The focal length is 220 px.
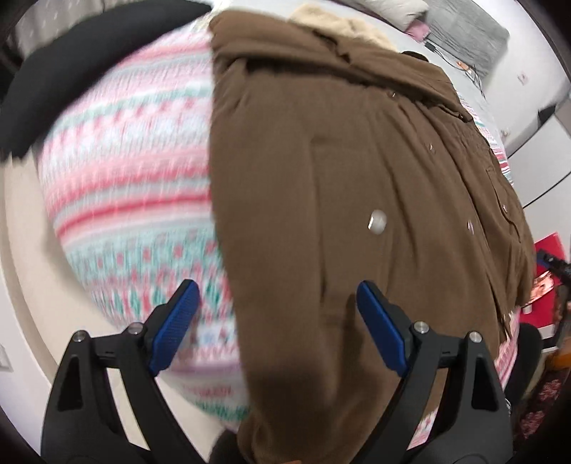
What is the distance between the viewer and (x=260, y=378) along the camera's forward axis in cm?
11.0

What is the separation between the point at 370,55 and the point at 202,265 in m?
0.40

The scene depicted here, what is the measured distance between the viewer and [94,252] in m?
0.12

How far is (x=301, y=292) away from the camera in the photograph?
0.416 feet

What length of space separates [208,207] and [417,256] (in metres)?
0.17

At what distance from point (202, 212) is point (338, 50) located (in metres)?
0.32

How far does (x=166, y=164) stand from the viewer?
15.1 centimetres

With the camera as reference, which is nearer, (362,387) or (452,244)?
(362,387)

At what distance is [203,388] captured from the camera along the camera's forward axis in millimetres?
107

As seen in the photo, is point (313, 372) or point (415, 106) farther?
point (415, 106)

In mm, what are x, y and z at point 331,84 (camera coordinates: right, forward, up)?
(61, 209, 164)

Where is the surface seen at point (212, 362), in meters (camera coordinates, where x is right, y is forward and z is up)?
(-0.040, 0.112, -0.083)

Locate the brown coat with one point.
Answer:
(339, 178)

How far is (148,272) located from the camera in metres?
0.12

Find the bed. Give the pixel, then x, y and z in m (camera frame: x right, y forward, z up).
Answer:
(125, 150), at (-0.134, 0.151, 0.068)

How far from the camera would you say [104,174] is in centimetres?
13.8

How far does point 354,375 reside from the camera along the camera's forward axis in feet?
0.38

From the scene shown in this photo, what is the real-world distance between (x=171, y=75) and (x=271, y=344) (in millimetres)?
303

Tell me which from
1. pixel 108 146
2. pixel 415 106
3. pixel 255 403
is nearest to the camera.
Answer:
pixel 255 403
